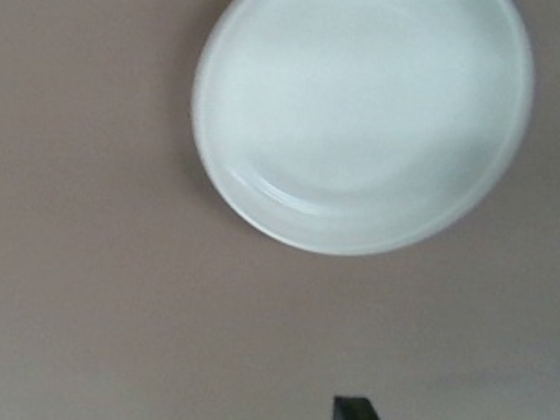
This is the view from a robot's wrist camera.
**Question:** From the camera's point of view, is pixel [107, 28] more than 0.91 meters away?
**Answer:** No.

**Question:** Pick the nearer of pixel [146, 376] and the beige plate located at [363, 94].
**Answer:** The beige plate located at [363, 94].

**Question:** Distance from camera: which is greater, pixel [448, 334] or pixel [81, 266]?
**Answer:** Pixel [448, 334].

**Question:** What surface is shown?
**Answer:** A plain brownish-grey surface.

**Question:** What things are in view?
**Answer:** A round white plate and a small dark object at the bottom edge.

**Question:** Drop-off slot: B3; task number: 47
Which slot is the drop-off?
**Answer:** B3

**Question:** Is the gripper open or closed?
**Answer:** Can't tell from this view.

